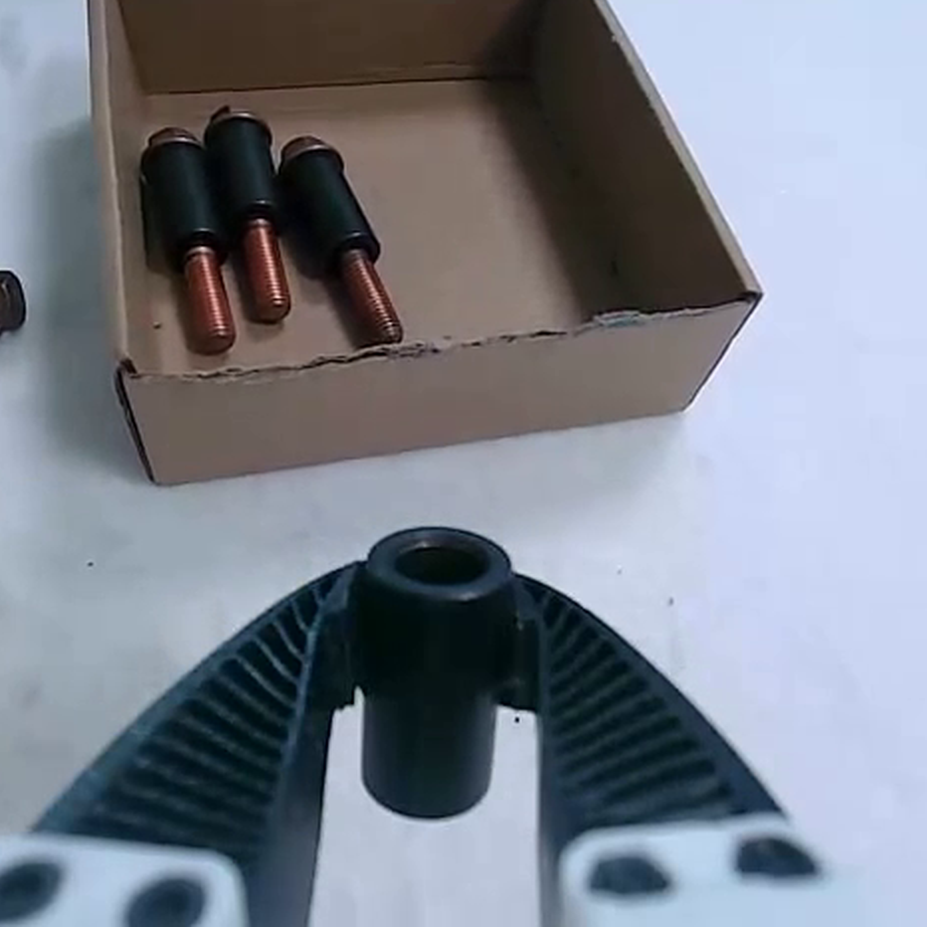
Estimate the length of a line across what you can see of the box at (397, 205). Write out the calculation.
True size ≈ 15.0 cm
Edge pixels: (99, 231), (702, 180)
Apparent size = √((702 − 99)² + (231 − 180)²) = 605 px
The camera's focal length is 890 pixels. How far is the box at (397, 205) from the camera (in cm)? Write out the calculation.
Distance = focal length × true size ÷ apparent size = 890 × 15.0 ÷ 605 = 22.1 cm
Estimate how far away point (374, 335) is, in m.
0.248
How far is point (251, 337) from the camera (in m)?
0.249
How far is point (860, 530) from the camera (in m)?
0.247
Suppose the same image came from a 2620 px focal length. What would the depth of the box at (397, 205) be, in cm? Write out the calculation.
Distance = focal length × true size ÷ apparent size = 2620 × 15.0 ÷ 605 = 65.0 cm
